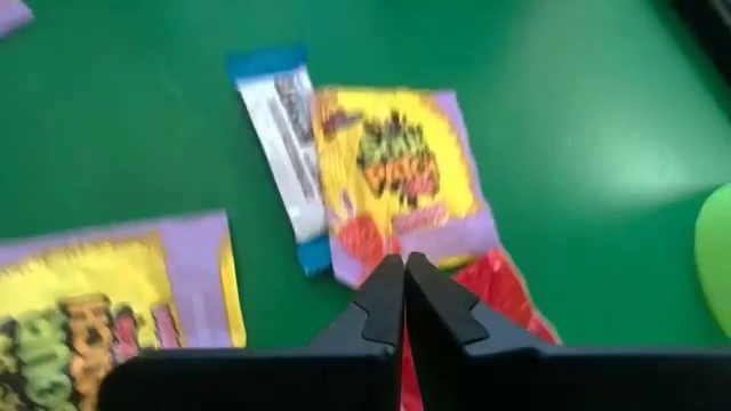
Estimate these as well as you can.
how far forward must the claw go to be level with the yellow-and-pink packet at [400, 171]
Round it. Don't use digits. five centimetres
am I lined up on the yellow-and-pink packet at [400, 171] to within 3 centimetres yes
